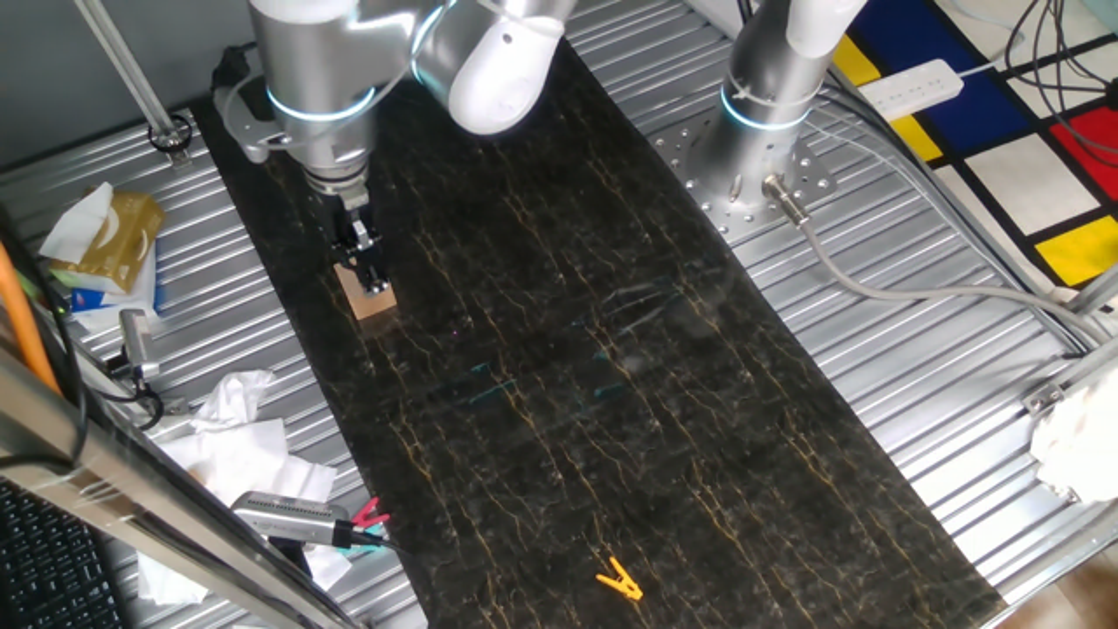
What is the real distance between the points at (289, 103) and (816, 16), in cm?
57.4
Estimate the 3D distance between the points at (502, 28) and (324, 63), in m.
0.161
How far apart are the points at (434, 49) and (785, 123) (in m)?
0.549
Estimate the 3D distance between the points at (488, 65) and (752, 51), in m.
0.449
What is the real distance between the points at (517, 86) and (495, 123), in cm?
4.0
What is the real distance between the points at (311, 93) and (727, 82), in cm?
58.0
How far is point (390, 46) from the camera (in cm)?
71.4
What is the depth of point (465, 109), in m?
0.705
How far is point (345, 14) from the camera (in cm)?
67.3
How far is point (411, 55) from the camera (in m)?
0.725
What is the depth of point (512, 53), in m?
0.683
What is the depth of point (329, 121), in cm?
75.8
